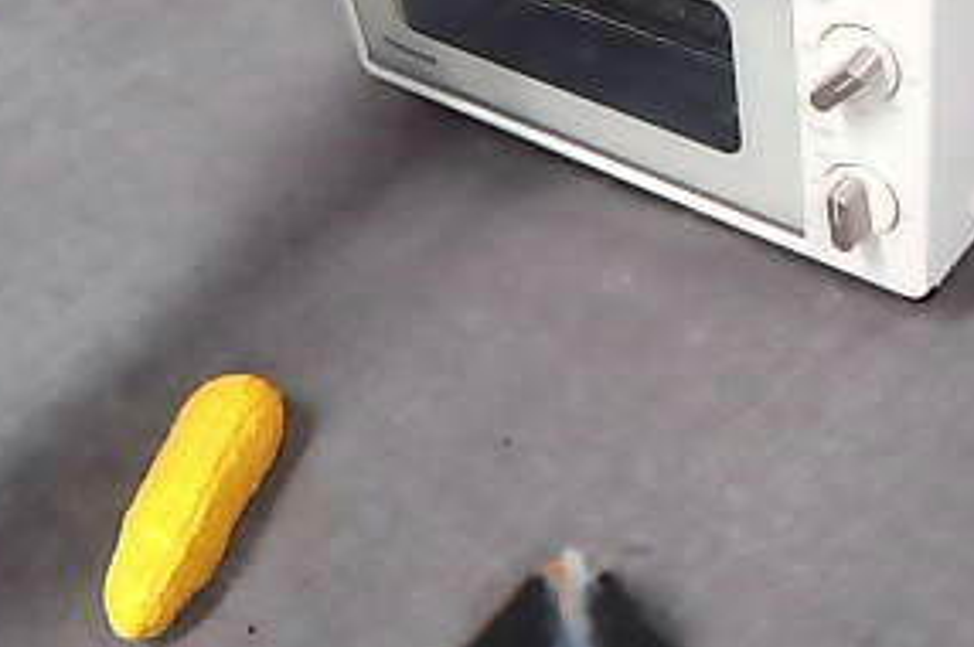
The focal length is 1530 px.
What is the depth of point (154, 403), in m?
0.751
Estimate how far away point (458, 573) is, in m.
0.661
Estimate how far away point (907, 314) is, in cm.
72.3
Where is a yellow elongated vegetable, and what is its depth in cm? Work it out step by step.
Position in the image: (212, 464)
Edge pixels: (120, 636), (256, 380)
Span in the image = √((256 - 120)² + (636 - 380)²) = 290 px
Actual span ≈ 12.7 cm
Depth = focal length · actual span / span in the image = 1530 · 12.7 / 290 = 67.0 cm
